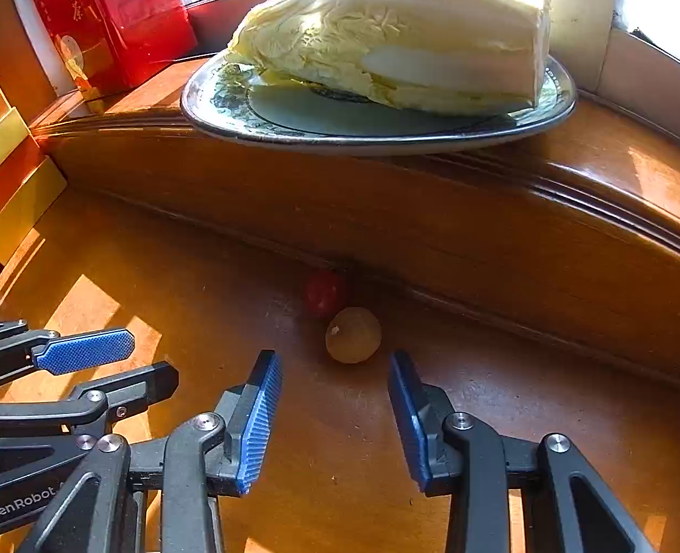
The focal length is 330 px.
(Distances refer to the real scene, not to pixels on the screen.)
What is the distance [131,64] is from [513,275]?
319 mm

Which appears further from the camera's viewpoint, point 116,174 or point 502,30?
point 116,174

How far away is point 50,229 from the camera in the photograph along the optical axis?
284 mm

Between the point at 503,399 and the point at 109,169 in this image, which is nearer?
the point at 503,399

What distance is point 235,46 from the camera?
12.1cm

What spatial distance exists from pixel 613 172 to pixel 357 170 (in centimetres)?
10.8

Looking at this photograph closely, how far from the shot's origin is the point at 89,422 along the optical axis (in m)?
0.083

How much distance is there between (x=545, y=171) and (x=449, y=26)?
2.50 inches

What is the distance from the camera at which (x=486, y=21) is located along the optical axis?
6.1 centimetres

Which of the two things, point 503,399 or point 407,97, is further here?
point 503,399

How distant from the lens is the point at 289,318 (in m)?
0.186

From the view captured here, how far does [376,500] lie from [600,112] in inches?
8.89

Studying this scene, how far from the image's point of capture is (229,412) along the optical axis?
0.083 meters

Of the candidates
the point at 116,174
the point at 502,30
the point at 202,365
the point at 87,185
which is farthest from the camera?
the point at 87,185

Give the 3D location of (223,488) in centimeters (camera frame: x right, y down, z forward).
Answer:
(-2.7, 4.9, 6.2)

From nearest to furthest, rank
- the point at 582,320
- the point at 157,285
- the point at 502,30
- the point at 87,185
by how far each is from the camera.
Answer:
the point at 502,30 → the point at 582,320 → the point at 157,285 → the point at 87,185

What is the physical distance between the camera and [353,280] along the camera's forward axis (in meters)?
0.193

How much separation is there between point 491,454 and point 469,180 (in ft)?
0.296

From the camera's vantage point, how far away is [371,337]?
15.2cm

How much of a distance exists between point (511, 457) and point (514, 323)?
10.5cm

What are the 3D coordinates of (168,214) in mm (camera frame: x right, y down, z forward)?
(-143, -51, 249)

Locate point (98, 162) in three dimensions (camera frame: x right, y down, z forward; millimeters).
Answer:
(-229, -108, 242)

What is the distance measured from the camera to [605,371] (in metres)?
0.140
